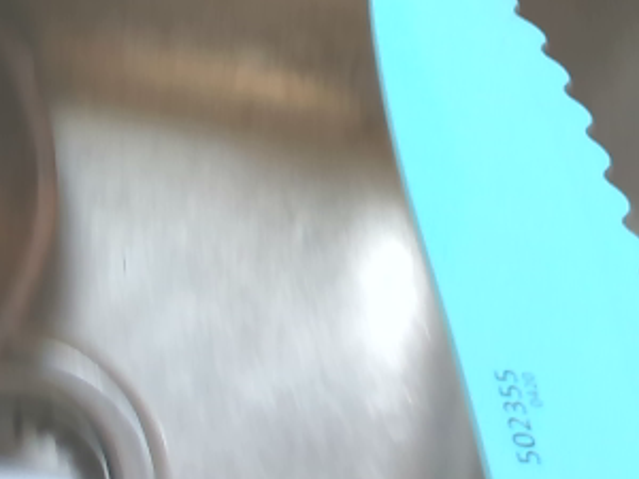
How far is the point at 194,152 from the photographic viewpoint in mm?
492

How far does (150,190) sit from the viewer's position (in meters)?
0.488

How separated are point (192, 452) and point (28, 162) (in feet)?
0.393

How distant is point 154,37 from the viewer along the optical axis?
0.490m

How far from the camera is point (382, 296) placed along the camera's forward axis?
0.489m

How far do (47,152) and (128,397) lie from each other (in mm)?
94

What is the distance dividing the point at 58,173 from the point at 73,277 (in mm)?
40

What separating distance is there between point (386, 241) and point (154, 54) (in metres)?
0.114

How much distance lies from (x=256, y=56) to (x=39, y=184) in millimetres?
99

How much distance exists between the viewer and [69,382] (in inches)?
18.66

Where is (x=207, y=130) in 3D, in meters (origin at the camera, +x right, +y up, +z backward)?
(-0.043, 0.042, -0.494)

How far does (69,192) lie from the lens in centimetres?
48.5

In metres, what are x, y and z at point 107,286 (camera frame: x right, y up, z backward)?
(-0.078, -0.017, -0.480)

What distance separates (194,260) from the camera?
0.485 m

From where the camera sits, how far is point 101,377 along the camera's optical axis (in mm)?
475

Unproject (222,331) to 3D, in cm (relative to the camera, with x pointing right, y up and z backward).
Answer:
(-3.6, -3.4, -48.2)

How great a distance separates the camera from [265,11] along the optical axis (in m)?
0.479
